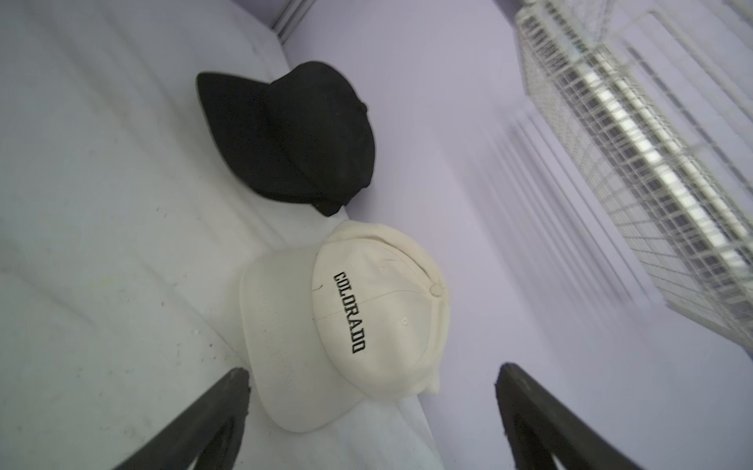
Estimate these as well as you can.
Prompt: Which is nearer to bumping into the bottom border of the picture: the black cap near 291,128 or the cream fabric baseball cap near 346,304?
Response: the cream fabric baseball cap

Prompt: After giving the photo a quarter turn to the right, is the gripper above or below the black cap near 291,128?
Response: below

